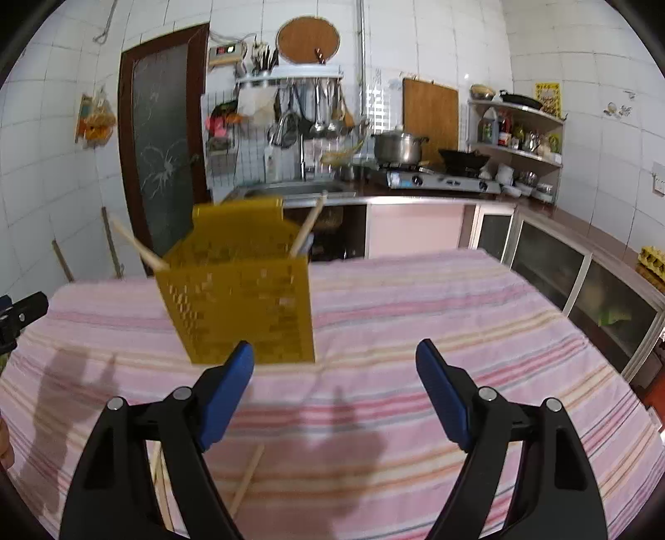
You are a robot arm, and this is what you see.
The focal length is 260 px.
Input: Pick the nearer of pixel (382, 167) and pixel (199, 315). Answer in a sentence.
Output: Pretty sure it's pixel (199, 315).
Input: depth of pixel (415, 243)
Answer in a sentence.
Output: Its depth is about 47.2 in.
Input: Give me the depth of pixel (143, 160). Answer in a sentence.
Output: The depth is 46.5 in.
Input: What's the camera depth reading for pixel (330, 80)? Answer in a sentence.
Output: The camera is 45.2 in from pixel (330, 80).
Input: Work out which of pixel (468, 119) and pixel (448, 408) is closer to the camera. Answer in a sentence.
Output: Pixel (448, 408) is in front.
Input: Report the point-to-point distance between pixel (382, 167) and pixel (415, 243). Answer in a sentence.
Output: It's about 16.1 in.
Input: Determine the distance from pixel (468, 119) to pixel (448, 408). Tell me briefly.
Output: Somewhere around 78.3 in.
